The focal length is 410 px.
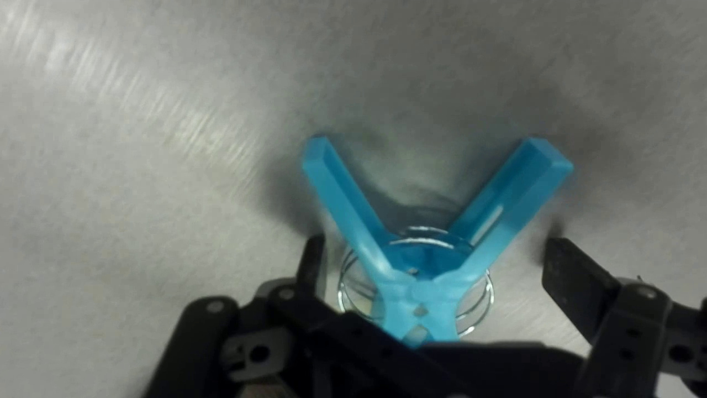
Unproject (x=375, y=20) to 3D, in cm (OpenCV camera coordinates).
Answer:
(0.6, -4.9, 11.1)

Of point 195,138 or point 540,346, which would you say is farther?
point 195,138

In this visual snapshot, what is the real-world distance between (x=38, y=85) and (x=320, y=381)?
0.382 ft

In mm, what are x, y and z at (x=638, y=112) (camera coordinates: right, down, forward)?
(87, -27, 124)

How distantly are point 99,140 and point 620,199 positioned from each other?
0.567 feet

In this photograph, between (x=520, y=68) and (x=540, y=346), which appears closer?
(x=540, y=346)

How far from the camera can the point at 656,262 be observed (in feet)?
0.502

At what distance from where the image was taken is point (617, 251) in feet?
0.492

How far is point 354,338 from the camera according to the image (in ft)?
0.293

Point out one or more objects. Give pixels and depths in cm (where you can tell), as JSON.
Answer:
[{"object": "gray table", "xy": [138, 266], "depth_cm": 15.3}, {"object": "looped wire spring", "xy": [423, 241]}, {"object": "light-blue plastic clothes peg", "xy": [425, 290], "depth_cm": 13.6}]

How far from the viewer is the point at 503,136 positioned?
0.128m

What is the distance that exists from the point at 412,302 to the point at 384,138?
5.6 cm

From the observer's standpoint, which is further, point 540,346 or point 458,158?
point 458,158

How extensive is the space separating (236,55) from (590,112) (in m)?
0.107

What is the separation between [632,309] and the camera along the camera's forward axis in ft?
0.339

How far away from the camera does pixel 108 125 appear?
0.125 meters

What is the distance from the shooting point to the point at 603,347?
0.086 m

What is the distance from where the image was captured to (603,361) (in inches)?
3.17
